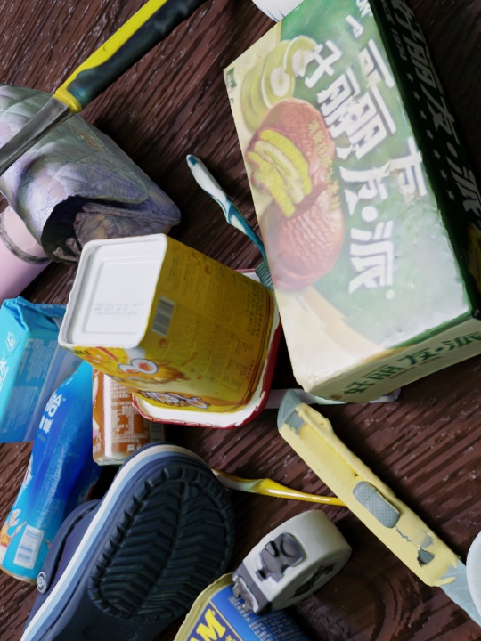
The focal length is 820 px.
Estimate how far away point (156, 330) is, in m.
0.490
